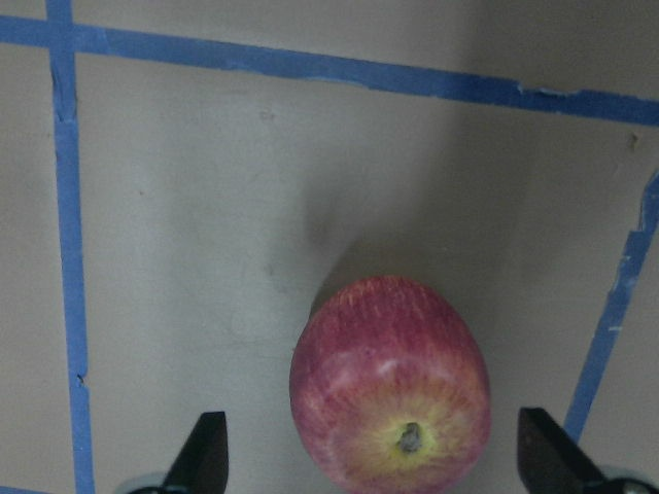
<question>Under 3 centimetres from my fingertips to the apple?</question>
<answer>Yes.</answer>
